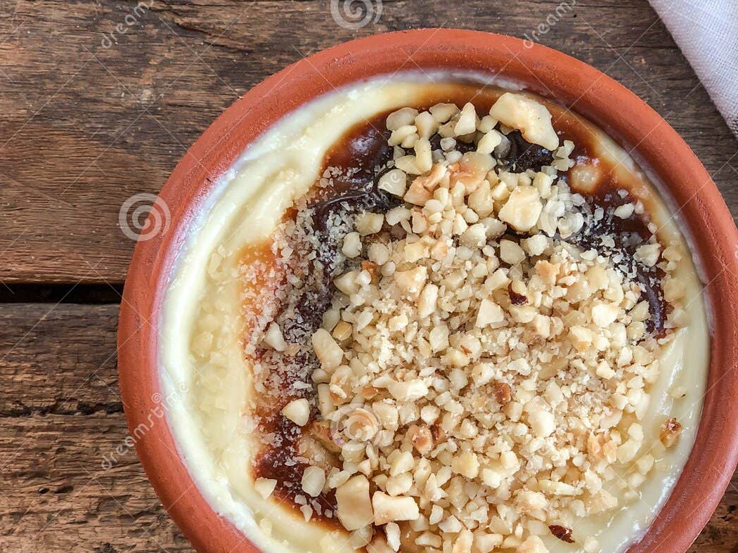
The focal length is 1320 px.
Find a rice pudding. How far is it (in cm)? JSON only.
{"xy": [435, 348], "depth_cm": 24.1}
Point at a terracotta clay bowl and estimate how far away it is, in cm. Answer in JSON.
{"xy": [717, 294], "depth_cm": 24.5}
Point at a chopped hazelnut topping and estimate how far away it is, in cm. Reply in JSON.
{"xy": [481, 358], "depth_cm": 24.3}
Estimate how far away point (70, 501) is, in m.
0.279
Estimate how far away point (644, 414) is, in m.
0.248
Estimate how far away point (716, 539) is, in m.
0.280
